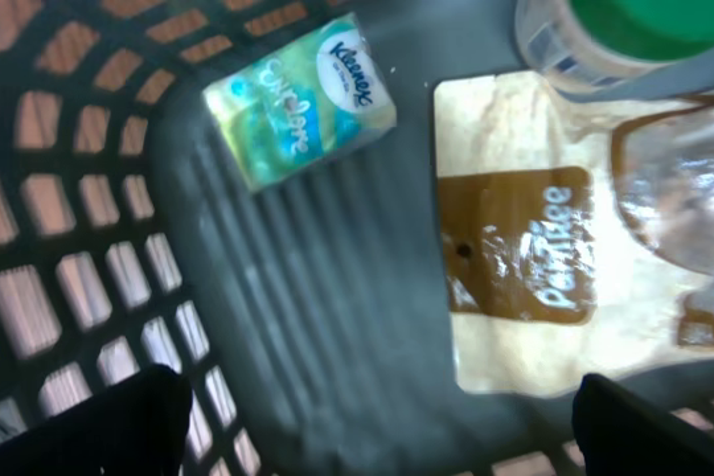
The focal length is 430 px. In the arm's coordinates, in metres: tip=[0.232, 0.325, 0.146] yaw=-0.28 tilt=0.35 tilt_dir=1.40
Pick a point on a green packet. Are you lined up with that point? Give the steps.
Green packet: pixel (302, 107)
Spot straight below the gripper: (388, 279)
Offset right in the image ≈ -0.037 m
Offset up in the image ≈ 0.080 m
Image right, in the arm's axes = (cos(yaw), sin(yaw)) = (cos(-0.28), sin(-0.28)) = (0.961, -0.276)
Image up, in the arm's axes = (-sin(yaw), cos(yaw)) = (0.276, 0.961)
Move = offset right · image right + offset up · image up = -0.037 · (0.961, -0.276) + 0.080 · (0.276, 0.961) = (-0.013, 0.087) m
Target = tip + move = (0.232, 0.325) + (-0.013, 0.087) = (0.219, 0.412) m
Length of the move = √((-0.013)² + 0.087²) = 0.088 m
Lined up (within 0.02 m)? 0.088 ≥ 0.02, so no
